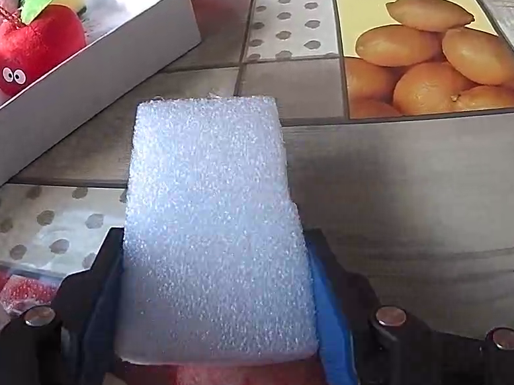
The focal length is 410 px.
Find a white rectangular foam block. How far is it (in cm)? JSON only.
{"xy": [218, 280], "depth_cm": 10.4}
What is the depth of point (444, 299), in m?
0.105
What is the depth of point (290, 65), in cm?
20.5
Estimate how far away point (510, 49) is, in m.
0.169
